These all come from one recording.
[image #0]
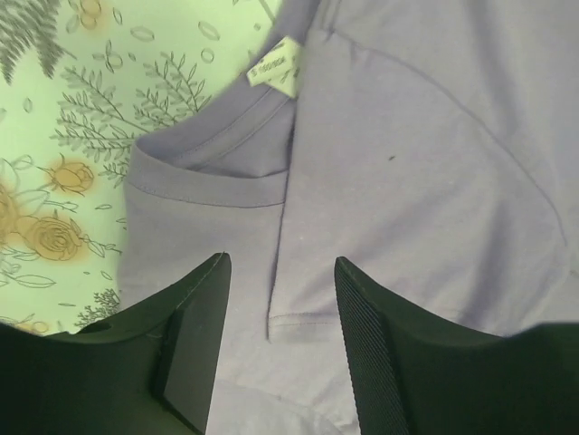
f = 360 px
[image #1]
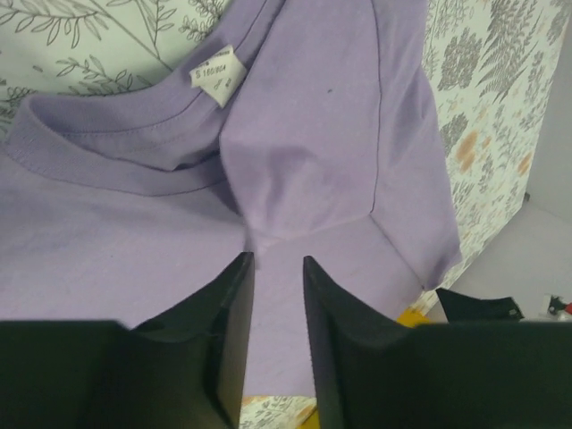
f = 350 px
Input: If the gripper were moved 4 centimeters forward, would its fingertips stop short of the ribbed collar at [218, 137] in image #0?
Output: Yes.
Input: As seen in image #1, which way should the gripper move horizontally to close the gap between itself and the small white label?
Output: Left.
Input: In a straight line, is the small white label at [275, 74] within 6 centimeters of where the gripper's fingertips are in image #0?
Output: No.
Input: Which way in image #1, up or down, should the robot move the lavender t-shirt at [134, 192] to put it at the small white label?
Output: Up.
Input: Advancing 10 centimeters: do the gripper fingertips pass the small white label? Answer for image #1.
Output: Yes.
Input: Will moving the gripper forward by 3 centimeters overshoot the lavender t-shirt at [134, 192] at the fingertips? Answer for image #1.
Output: No.
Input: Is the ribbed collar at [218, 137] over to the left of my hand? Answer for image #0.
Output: Yes.
